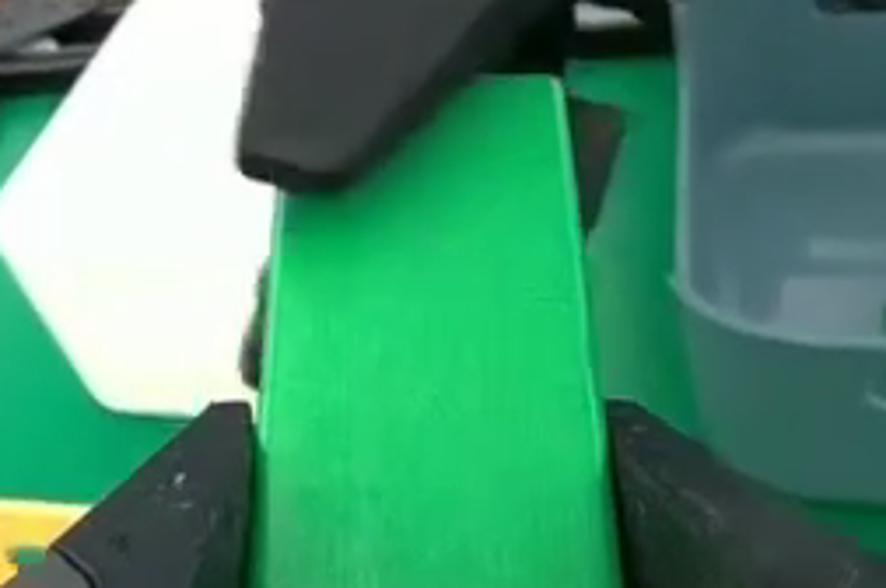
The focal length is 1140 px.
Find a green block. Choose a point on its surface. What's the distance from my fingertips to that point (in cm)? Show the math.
Where the fingertips would meet: pixel (412, 479), depth: about 11.0 cm
Green block: pixel (432, 544), depth: about 9.0 cm
Forward = object depth - fingertip depth = 9.0 - 11.0 = -2.0 cm
Right of the fingertips: about 0.0 cm
Down from the fingertips: about 0.2 cm
Total distance = sqrt(forward^2 + right^2 + down^2) = sqrt((-2.0)^2 + 0.0^2 + 0.2^2) = 2.0 cm
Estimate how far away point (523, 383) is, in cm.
9.7
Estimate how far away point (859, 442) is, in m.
0.295
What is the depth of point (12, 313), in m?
0.460
